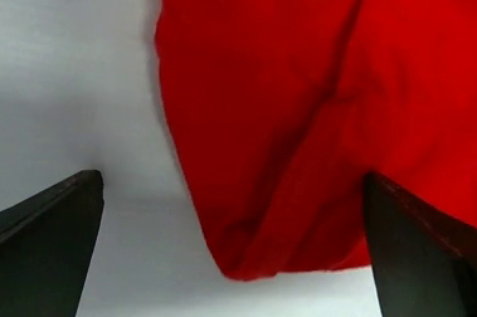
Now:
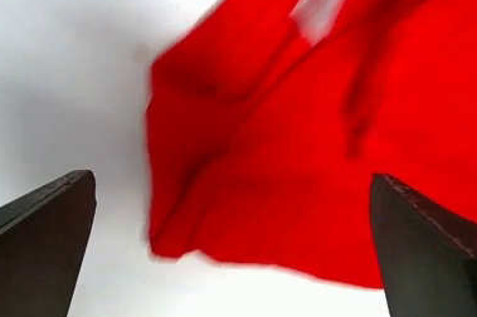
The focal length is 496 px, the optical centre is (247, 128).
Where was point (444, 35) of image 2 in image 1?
hidden
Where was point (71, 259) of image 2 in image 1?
on the gripper
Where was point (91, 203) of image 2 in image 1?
on the gripper
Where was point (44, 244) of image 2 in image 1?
on the gripper
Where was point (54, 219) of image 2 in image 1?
on the gripper
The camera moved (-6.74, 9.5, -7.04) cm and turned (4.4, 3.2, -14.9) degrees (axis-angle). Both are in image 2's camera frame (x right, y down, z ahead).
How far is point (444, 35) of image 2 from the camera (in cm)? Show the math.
Match in image 1: hidden, so can't triangulate
Estimated depth ≈ 24.1 cm
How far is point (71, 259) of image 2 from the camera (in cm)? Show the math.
Match in image 1: it moves with the camera, so can't triangulate
Estimated depth ≈ 13.3 cm
